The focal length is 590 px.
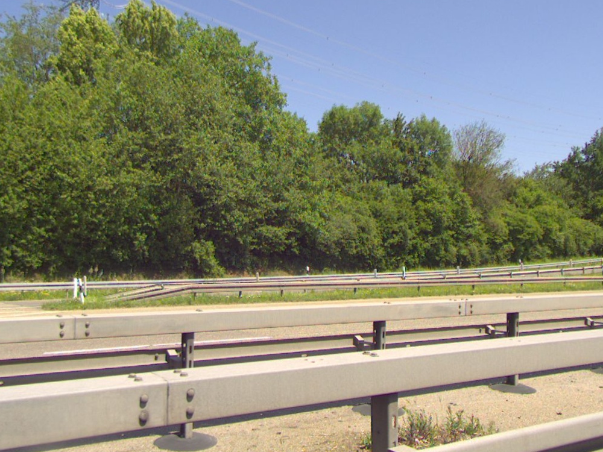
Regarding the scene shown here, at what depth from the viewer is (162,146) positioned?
1536 inches

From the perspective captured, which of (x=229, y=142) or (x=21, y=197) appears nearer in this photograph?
(x=21, y=197)

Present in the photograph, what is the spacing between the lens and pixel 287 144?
1807 inches

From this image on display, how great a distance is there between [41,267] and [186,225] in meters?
8.86

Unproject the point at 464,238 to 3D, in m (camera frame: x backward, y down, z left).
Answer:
(-58.76, 1.20, -15.65)

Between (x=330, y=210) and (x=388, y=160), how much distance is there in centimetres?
1027

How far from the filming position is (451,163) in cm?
6285

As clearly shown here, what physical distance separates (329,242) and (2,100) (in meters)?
24.5

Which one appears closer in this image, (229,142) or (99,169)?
(99,169)

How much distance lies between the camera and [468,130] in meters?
61.3

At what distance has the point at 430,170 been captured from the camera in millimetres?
57243

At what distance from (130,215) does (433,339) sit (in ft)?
100

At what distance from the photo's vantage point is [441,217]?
5465 centimetres

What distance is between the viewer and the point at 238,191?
39095 millimetres

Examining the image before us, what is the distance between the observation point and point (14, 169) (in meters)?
30.5

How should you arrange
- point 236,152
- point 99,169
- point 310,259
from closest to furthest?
1. point 99,169
2. point 236,152
3. point 310,259

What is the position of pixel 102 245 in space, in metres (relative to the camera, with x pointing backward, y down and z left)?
(-34.04, 1.10, 11.71)

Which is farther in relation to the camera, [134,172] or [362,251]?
[362,251]

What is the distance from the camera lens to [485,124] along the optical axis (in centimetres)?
6174

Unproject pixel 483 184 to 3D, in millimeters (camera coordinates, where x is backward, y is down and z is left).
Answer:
(-59839, -3864, -17679)

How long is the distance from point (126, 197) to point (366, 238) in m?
20.5

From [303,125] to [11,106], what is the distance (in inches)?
1012

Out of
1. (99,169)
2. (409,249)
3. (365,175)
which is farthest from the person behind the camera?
(365,175)
